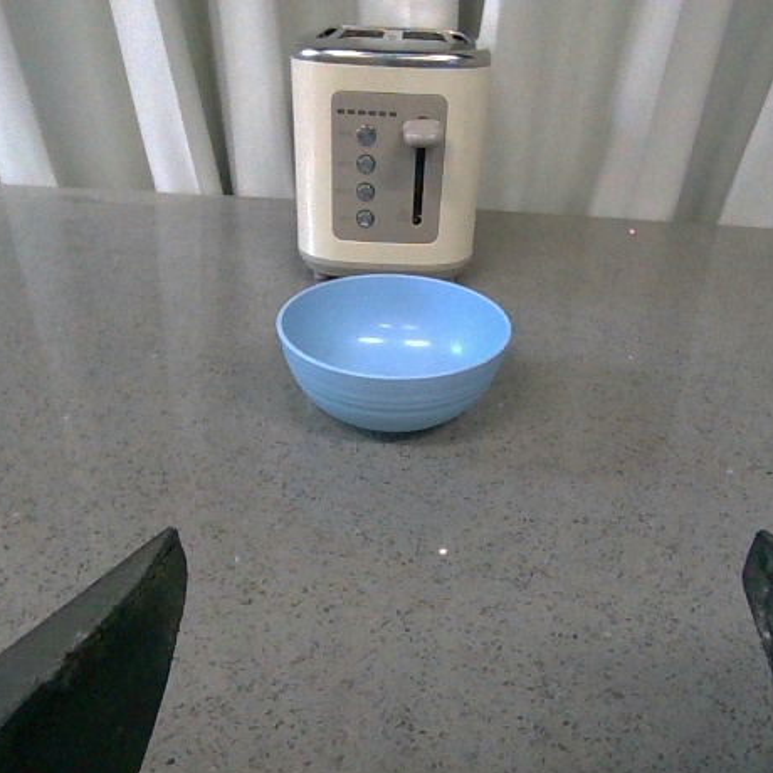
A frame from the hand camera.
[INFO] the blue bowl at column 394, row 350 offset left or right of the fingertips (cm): 1.0 left
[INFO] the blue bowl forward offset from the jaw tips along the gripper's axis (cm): 33.2
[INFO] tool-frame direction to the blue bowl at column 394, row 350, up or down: down
